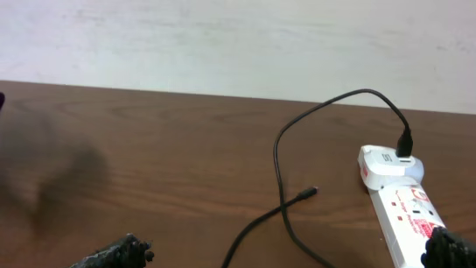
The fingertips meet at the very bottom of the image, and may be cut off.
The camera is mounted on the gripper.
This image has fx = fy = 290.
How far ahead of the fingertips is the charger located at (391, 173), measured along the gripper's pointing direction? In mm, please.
242mm

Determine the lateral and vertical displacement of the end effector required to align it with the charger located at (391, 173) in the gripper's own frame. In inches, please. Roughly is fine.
right by 6in; down by 4in

